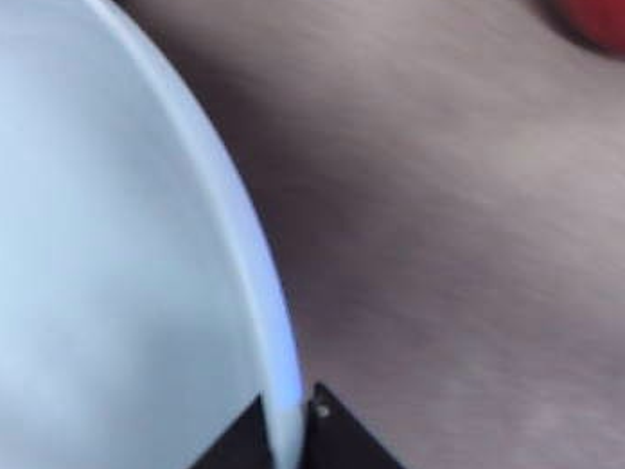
> camera to pixel [33, 35] longer than camera to pixel [455, 61]? Reply YES or NO.
NO
> What distance is pixel [121, 155] from the camera at? A rough figure will do. Use a full sentence.
Pixel [121, 155] lies at roughly 7 in from the camera.
> If I'm looking through this camera, how far away is pixel [579, 419]? A rough figure will do. Use a full sentence.
Pixel [579, 419] lies at roughly 10 in from the camera.
> what is distance of pixel [288, 155] to the camera
A rough figure will do. Use a full sentence.
Measured from the camera, pixel [288, 155] is 12 in away.
